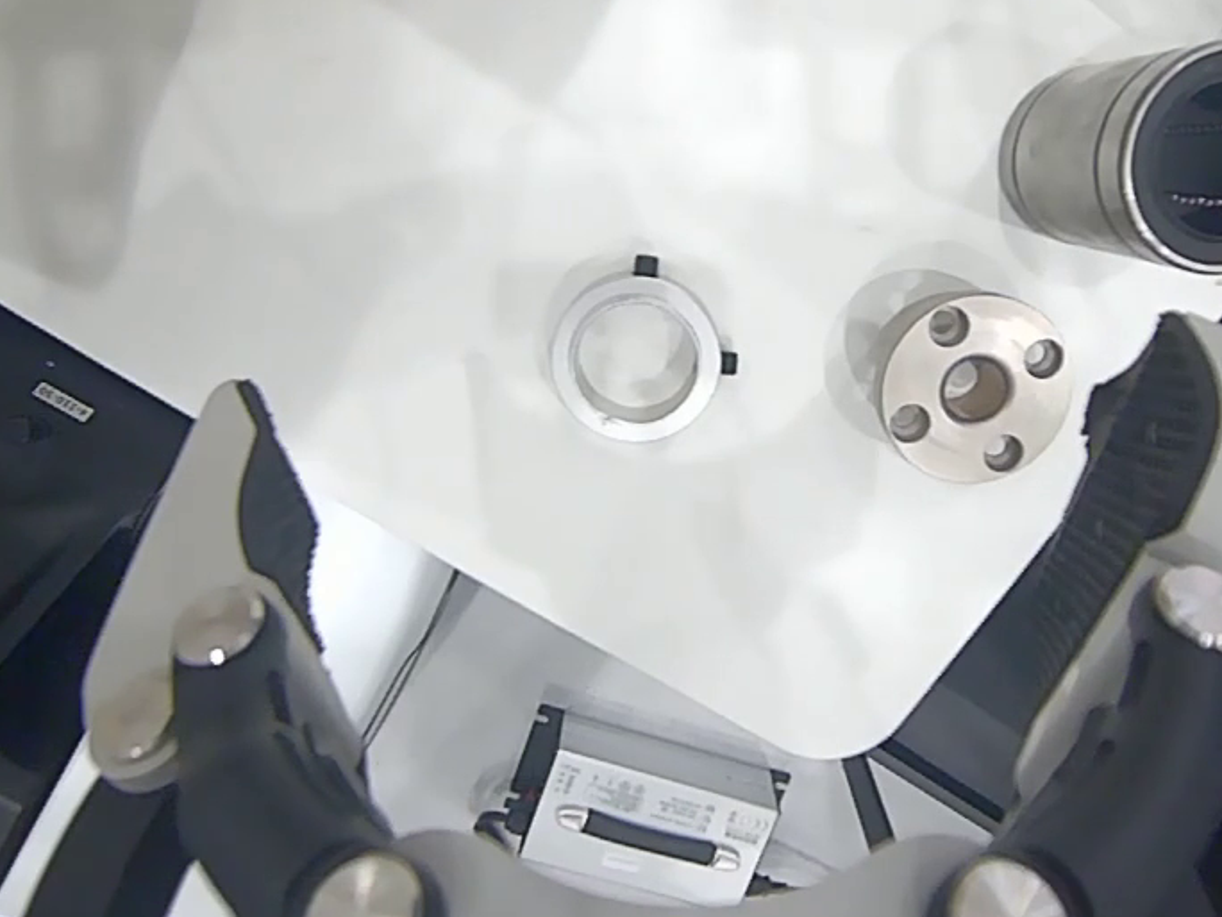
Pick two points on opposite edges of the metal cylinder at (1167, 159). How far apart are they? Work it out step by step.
True size ≈ 5.0 cm
Opposite edges: (1153, 53), (1183, 272)
Size in pixels = √((1183 - 1153)² + (272 - 53)²) = 221 px
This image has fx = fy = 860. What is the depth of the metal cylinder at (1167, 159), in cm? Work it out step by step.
Depth = focal length × true size / size in pixels = 860 × 5.0 / 221 = 19.5 cm
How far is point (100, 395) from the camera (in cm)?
57.4
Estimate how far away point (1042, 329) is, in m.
0.240
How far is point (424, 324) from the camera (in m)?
0.254
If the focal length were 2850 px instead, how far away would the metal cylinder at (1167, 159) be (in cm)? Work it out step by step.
Depth = focal length × true size / size in pixels = 2850 × 5.0 / 221 = 64.5 cm
